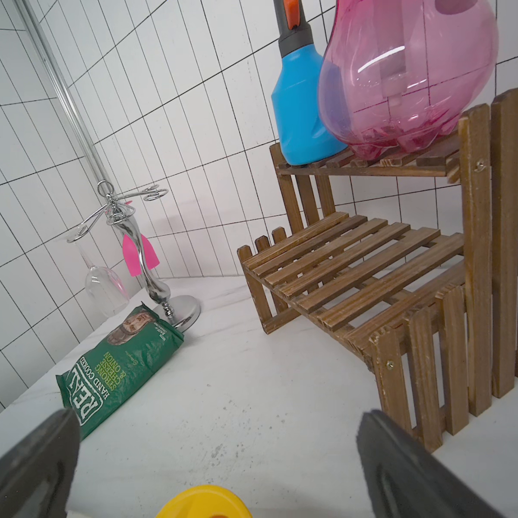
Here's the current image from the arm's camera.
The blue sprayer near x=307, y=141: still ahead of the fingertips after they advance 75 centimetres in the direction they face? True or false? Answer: False
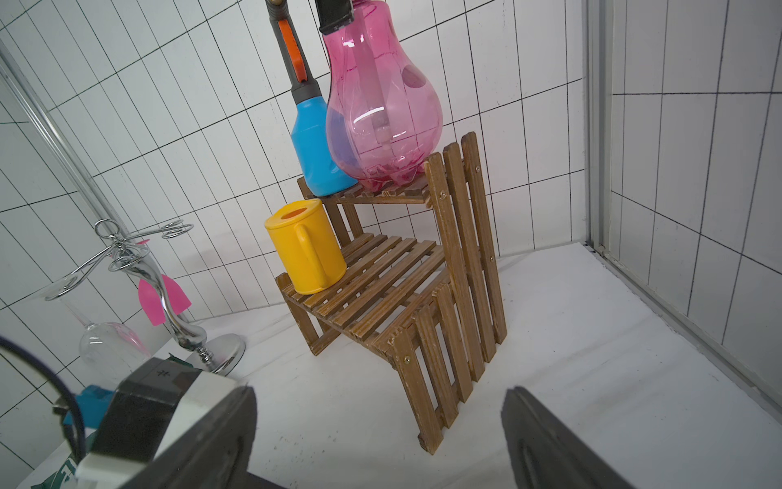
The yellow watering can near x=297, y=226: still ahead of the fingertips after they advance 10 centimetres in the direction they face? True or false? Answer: True
